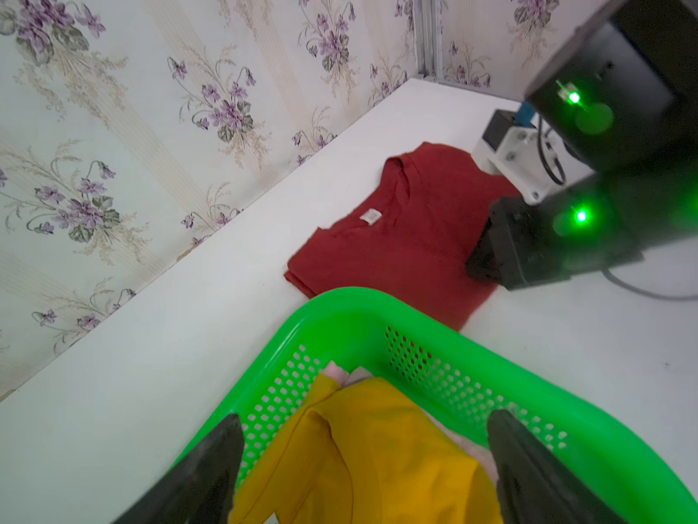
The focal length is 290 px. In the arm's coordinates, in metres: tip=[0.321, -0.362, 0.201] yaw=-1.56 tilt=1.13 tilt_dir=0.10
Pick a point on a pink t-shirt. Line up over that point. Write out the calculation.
Pink t-shirt: pixel (335, 371)
Where the gripper would land: (408, 466)
Gap right in the image ≈ -0.059 m
Gap up in the image ≈ 0.068 m
Image right, in the arm's axes = (cos(yaw), sin(yaw)) = (cos(-1.56), sin(-1.56)) = (0.011, -1.000)
Image up, in the arm's axes = (-sin(yaw), cos(yaw)) = (1.000, 0.011)
Move = gap right * image right + gap up * image up = -0.059 * (0.011, -1.000) + 0.068 * (1.000, 0.011) = (0.067, 0.060) m
Goal = tip + move = (0.321, -0.362) + (0.067, 0.060) = (0.388, -0.302) m
Length of the move = sqrt(0.067^2 + 0.060^2) = 0.090 m
Lined up before the move (within 0.02 m)? 0.090 >= 0.02, so no
